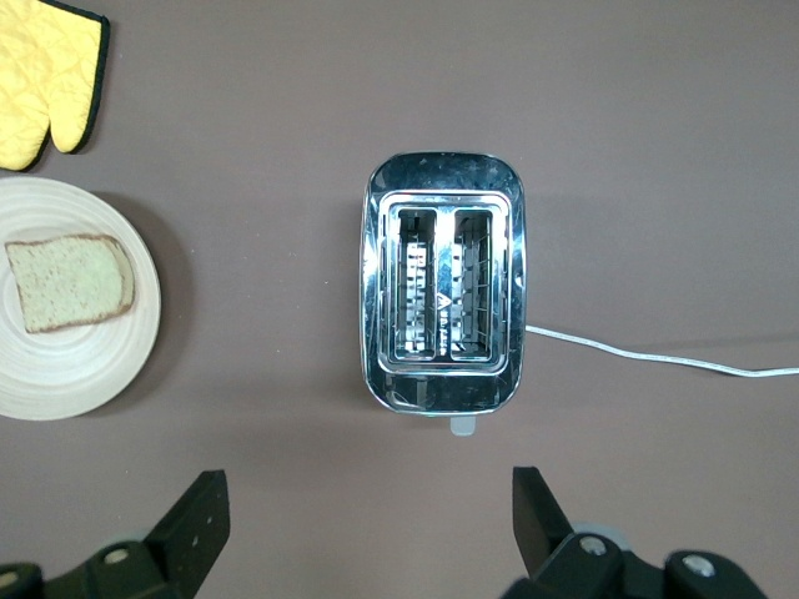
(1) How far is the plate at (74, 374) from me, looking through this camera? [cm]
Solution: 61.6
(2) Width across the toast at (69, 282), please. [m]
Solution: 0.154
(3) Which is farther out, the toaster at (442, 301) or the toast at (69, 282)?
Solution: toast
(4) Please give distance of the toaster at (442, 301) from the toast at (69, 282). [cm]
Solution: 49.9
